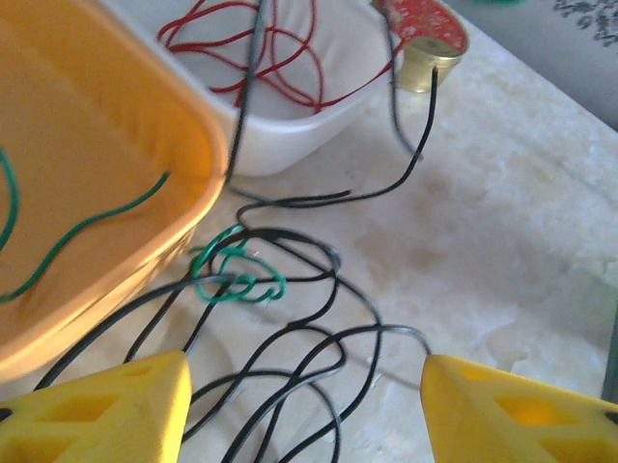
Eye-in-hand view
**Question:** Estimate depth: the surface at (372,22). I need it in centimetres.
**Answer:** 27.0 centimetres

**Question:** What's the depth to the surface at (73,231), in centimetres?
**Answer:** 19.7 centimetres

**Question:** Quick one: depth of the surface at (318,277), in centimetres?
**Answer:** 23.2 centimetres

**Question:** camera to the surface at (596,372) distance pls
I need it in centimetres.
**Answer:** 26.4 centimetres

**Question:** I want the one farther from the camera, the surface at (158,265) or the surface at (446,96).
**Answer:** The surface at (446,96)

**Question:** dist the surface at (73,231) to the surface at (34,291), in centimetres?
**Answer:** 3.5 centimetres

